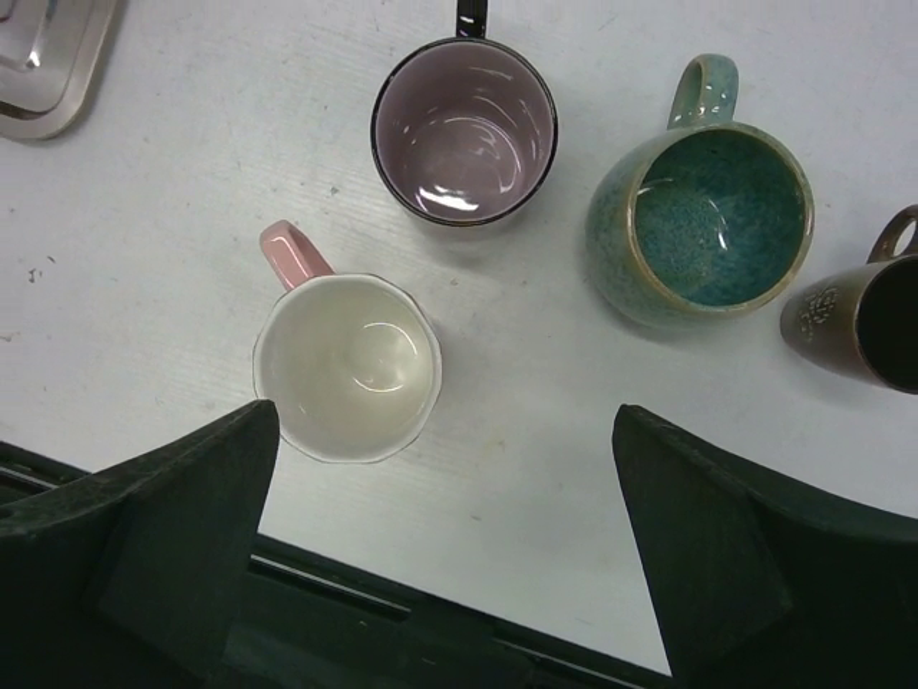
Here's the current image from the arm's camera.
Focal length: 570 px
distance gripper fingertips→the dark brown mug at (852, 323)? Reply in plain English.
It's 22.9 cm.

Verify: TCP axis passes within 2 cm of the purple mug at (464, 125).
nope

tcp to the purple mug at (464, 125) along the approach axis, how far
Reply in plain English.
The purple mug at (464, 125): 23.9 cm.

